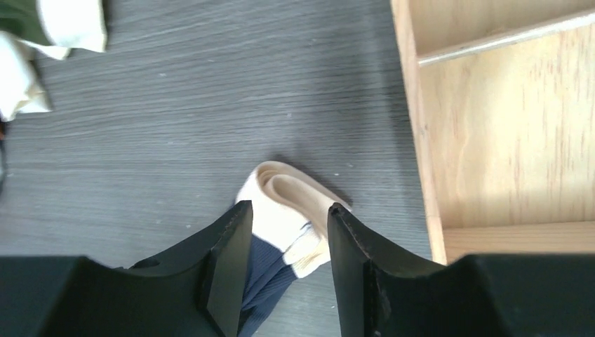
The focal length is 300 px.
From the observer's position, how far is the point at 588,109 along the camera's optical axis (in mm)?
147

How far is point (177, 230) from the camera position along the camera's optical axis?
0.922 ft

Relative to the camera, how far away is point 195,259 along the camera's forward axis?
7.9cm

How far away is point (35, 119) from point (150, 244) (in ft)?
0.537

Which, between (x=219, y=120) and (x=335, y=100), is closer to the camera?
(x=335, y=100)

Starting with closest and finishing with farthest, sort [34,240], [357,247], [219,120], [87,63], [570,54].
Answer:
[357,247], [570,54], [219,120], [87,63], [34,240]

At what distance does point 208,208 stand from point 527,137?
0.226 m

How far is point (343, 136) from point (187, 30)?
128mm

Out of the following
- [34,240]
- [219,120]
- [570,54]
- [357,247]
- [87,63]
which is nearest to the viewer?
[357,247]

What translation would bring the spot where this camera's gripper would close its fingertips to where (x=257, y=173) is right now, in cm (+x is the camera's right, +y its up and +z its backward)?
(-2.1, 1.7, -5.2)

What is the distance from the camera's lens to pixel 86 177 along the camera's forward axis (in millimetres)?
296

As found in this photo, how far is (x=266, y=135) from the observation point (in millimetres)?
215

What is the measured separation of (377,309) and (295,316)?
0.747 ft

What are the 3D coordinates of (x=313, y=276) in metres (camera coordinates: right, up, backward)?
(0.016, -0.085, -0.247)

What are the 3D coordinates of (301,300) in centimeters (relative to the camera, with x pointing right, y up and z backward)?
(0.6, -11.1, -26.2)

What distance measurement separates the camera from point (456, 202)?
0.184 m

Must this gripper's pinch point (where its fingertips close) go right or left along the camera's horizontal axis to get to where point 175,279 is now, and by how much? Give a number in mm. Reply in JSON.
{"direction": "left", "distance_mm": 20}

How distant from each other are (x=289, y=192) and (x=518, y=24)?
150 mm

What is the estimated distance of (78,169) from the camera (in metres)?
0.297

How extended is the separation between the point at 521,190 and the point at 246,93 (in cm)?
17.8

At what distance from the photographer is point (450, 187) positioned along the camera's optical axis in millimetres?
182

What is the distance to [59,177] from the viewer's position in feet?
1.023

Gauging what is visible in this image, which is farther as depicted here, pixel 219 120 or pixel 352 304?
pixel 219 120

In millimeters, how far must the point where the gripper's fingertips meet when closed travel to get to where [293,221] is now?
46

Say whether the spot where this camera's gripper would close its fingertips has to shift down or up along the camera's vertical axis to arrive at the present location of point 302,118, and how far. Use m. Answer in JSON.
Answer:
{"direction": "up", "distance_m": 0.054}

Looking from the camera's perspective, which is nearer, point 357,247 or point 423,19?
point 357,247

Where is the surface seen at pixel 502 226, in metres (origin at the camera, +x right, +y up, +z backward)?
(0.125, -0.032, -0.179)
